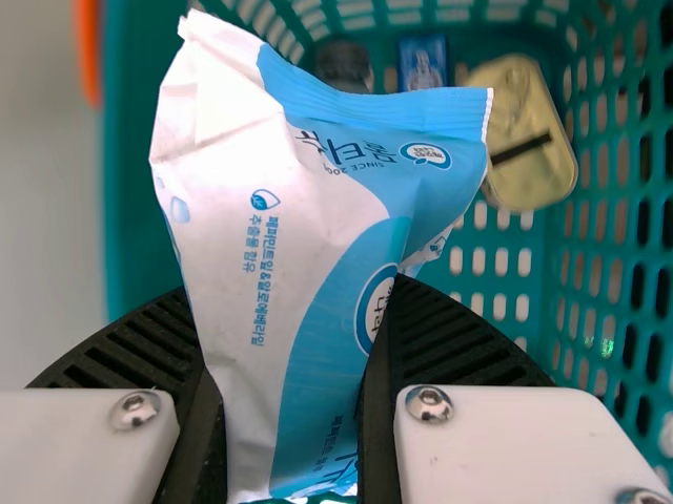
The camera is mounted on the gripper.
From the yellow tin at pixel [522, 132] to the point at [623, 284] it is 4.5 in.
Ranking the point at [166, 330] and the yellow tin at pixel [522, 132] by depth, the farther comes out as the yellow tin at pixel [522, 132].
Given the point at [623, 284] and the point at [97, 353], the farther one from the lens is the point at [623, 284].
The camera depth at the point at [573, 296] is 11.0 in.
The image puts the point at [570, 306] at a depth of 11.1 in.
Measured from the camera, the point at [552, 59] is 11.5 in away.
